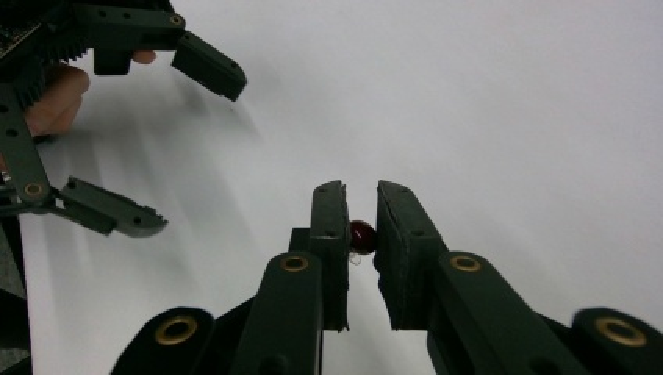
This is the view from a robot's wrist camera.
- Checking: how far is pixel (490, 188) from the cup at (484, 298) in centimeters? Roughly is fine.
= no cup visible
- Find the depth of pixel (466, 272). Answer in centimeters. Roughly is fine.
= 7
